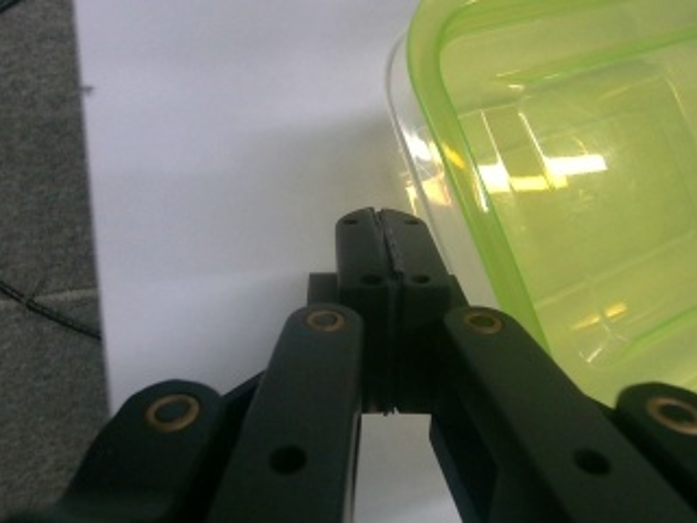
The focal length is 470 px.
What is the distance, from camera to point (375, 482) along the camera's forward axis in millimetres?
126

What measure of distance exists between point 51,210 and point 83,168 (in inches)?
3.26

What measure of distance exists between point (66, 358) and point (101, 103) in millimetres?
724

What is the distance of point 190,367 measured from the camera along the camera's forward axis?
11.9cm

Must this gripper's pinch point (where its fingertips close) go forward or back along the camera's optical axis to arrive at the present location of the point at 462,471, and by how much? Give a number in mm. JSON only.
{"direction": "back", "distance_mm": 38}

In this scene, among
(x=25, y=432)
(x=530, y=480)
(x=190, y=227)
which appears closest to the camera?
(x=530, y=480)

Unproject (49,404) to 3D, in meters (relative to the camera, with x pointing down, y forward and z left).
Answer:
(0.215, 0.704, 0.452)

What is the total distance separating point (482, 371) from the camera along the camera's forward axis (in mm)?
65

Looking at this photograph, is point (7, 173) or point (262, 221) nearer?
point (262, 221)

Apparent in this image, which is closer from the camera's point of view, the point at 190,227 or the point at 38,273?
the point at 190,227

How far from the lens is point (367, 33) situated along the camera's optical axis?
0.145 metres

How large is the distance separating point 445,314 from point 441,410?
16 millimetres

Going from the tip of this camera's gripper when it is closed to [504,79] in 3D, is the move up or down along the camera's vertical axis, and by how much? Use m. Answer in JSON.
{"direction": "up", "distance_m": 0.062}

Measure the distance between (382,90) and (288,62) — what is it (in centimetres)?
2.9

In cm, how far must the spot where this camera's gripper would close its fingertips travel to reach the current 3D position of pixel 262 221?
3.5

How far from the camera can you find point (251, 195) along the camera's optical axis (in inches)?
5.07

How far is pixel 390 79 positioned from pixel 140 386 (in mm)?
111

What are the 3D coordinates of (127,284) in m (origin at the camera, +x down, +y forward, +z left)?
(0.006, 0.118, 0.056)

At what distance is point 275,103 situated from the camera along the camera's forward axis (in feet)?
0.441

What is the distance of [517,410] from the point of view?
0.058 meters

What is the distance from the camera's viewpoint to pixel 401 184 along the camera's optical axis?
137 mm

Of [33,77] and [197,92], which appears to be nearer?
[197,92]

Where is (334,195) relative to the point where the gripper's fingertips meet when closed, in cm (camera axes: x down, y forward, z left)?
(-1.4, 2.7, 0.8)

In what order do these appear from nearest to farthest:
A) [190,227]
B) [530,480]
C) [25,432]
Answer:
[530,480]
[190,227]
[25,432]

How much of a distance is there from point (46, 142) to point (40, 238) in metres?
0.157

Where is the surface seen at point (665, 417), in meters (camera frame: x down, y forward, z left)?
(0.021, 0.062, -0.042)

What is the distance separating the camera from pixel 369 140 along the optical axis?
140 mm
